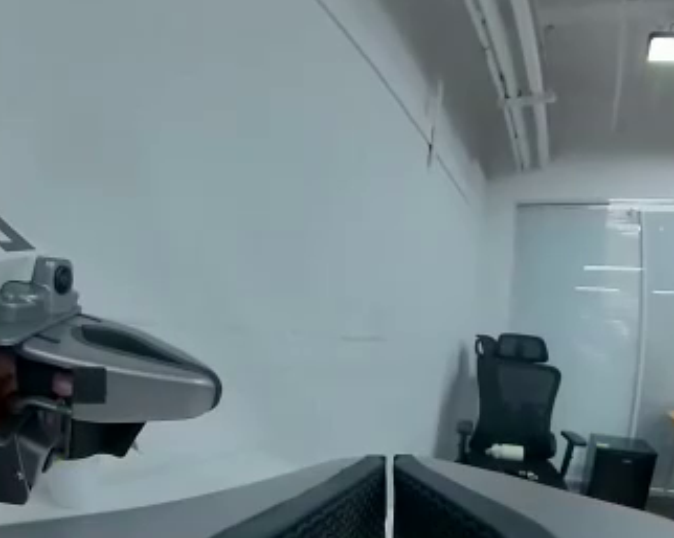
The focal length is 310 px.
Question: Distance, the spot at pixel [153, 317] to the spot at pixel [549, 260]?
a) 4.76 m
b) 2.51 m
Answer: b)

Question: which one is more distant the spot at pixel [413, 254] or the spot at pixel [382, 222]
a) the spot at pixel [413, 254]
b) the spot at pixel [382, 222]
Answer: a)

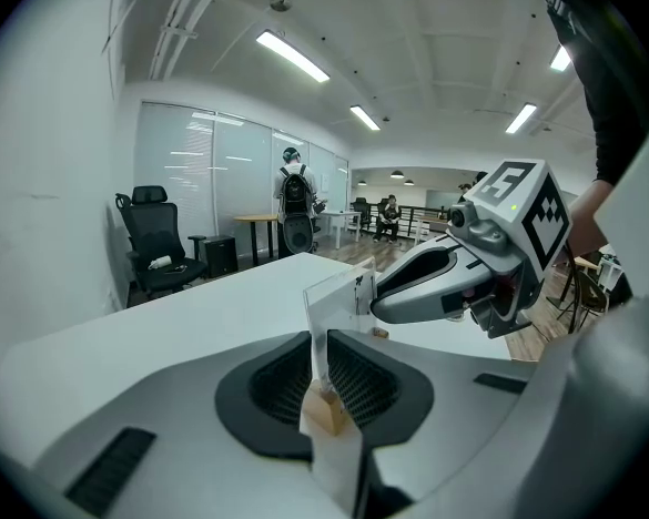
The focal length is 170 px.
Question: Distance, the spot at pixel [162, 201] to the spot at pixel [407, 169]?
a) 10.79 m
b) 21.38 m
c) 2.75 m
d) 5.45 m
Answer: d)

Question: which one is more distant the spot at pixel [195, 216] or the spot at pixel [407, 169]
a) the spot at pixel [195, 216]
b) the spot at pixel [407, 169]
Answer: b)

